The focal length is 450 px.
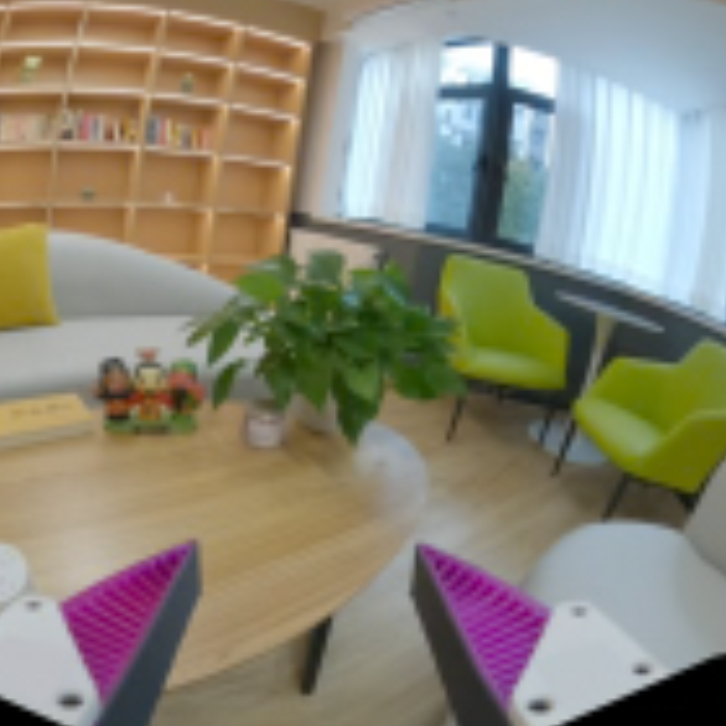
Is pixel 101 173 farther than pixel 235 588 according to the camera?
Yes

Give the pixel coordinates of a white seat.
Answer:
(718, 567)

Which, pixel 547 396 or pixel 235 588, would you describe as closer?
pixel 235 588

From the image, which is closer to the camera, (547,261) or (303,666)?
(303,666)

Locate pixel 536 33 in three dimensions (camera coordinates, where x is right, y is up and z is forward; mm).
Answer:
(1131, 1999, 2041)

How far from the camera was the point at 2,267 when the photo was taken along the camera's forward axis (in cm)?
112.9

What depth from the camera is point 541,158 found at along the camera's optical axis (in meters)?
2.775

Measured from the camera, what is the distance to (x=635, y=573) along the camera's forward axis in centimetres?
65.7

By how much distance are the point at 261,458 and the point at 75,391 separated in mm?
631

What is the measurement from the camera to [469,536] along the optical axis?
1.378m

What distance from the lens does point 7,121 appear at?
6.035ft

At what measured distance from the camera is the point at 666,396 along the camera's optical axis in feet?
5.264

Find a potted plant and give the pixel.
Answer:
(329, 339)

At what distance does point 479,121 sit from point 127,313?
2725 millimetres

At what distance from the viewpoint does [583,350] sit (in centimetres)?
276.5

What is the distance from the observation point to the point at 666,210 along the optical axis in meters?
2.446

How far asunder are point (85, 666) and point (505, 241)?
3.318m

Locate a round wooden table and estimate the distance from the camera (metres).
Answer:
[251,515], 0.584 metres

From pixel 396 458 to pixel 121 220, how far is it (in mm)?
2688

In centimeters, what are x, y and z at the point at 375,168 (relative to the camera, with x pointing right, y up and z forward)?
(12.4, 143.9, 315.2)
